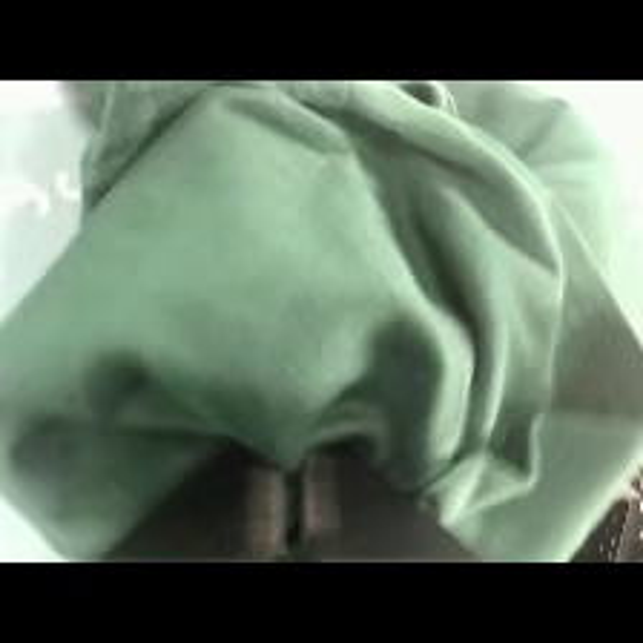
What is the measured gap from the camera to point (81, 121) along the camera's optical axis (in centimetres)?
16.4

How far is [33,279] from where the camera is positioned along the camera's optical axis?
0.165 metres

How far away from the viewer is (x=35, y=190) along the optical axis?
159mm

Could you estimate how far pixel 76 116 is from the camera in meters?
0.162

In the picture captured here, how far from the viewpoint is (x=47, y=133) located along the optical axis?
158 millimetres

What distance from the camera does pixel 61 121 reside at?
0.160 m

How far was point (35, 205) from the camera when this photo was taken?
0.160 m

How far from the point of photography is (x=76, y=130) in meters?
0.163

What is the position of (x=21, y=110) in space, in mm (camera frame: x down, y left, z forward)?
(-49, 61, 151)

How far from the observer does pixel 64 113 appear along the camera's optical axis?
0.160 m
